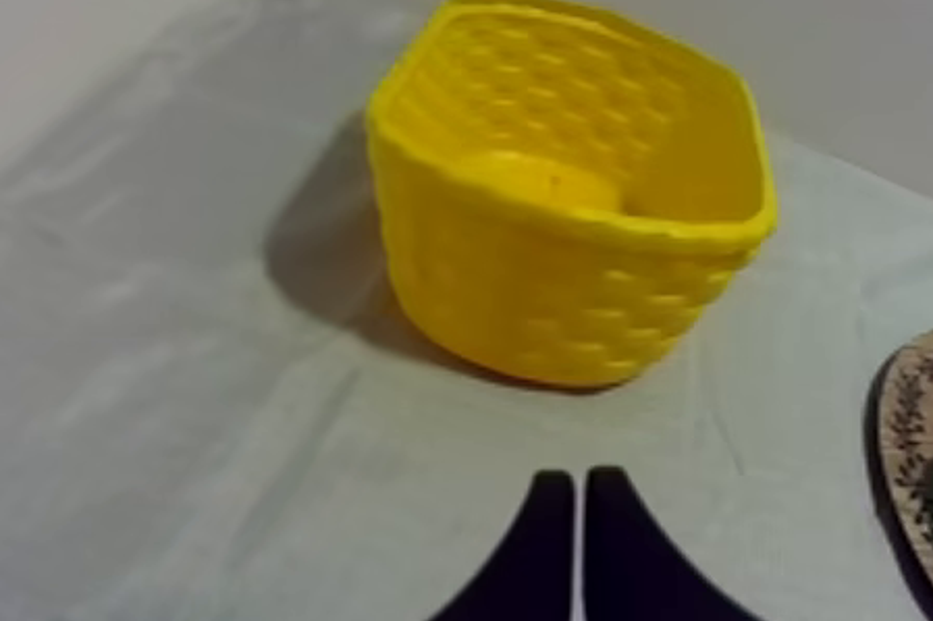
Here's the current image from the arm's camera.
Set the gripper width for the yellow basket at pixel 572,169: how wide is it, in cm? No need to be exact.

17 centimeters.

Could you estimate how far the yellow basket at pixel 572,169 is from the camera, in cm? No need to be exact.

54 centimeters.

